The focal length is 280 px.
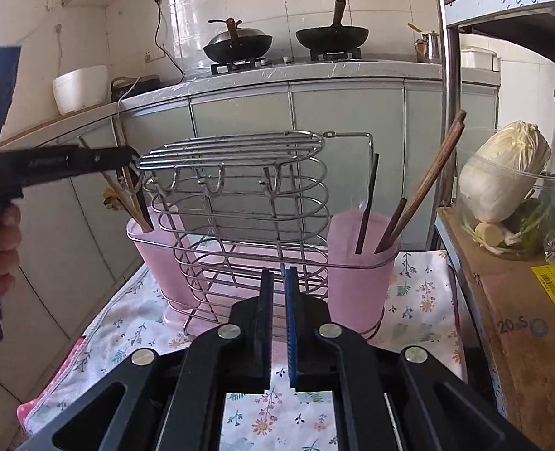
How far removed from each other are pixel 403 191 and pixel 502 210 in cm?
69.3

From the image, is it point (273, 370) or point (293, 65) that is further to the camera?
point (293, 65)

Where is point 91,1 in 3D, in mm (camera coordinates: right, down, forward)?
(-1206, -1394, 1031)

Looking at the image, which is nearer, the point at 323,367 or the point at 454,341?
the point at 323,367

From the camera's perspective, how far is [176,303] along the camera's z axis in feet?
1.05

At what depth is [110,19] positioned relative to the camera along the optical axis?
1.28 meters

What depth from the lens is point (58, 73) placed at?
1058mm

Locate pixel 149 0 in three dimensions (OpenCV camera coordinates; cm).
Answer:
(-82.2, -139.9, 119.2)

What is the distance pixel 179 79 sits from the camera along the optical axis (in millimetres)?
1464

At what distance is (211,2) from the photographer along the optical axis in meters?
1.18

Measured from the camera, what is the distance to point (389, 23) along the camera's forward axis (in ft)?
3.51

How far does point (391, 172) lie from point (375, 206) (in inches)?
6.20

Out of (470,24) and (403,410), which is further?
(470,24)

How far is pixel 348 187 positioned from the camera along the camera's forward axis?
1.03m

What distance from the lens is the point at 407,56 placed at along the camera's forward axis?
1133mm

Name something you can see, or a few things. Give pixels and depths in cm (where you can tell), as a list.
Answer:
- wire utensil rack [241,219]
- cardboard box [549,337]
- metal shelf [445,87]: 39.1 cm
- floral cloth [272,418]: 24.0 cm
- cabbage [504,169]: 30.0 cm

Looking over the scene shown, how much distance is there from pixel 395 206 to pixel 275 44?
3.406 ft

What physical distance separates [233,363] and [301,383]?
2.1 cm
